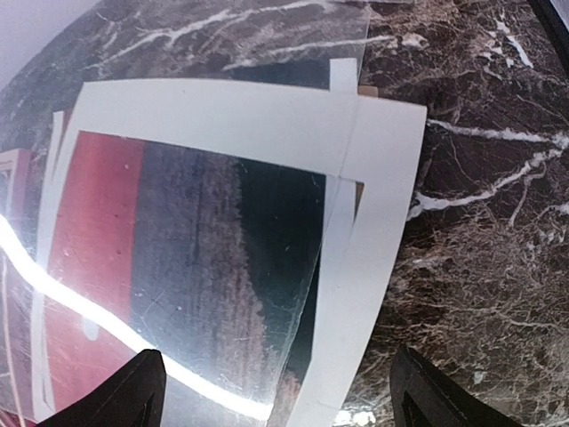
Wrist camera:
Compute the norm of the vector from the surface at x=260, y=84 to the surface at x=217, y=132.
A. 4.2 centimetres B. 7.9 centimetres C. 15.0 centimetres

A. 4.2 centimetres

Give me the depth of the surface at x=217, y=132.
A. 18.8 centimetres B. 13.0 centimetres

A. 18.8 centimetres

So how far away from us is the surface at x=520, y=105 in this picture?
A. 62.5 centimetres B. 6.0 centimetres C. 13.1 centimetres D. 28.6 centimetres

C. 13.1 centimetres

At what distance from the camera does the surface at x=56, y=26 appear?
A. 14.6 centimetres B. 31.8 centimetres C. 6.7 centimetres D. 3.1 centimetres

B. 31.8 centimetres

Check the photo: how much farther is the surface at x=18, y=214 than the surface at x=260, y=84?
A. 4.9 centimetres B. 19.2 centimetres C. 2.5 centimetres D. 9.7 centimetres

D. 9.7 centimetres

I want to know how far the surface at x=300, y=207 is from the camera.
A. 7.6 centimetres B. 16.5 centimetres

B. 16.5 centimetres

